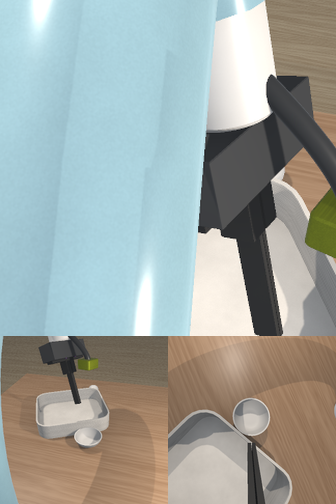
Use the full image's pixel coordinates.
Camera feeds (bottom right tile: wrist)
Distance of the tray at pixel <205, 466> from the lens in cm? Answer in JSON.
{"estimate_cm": 17.4}

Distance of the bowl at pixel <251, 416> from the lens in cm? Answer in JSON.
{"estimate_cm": 20.6}

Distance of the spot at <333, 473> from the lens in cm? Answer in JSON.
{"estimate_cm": 24.4}

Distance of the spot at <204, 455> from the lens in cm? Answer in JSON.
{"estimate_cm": 17.5}

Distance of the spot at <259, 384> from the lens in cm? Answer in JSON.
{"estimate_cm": 22.4}

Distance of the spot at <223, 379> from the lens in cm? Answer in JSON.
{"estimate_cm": 20.5}

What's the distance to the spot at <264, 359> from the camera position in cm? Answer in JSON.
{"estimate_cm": 23.6}

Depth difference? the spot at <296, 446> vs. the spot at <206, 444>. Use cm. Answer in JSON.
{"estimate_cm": 5.0}

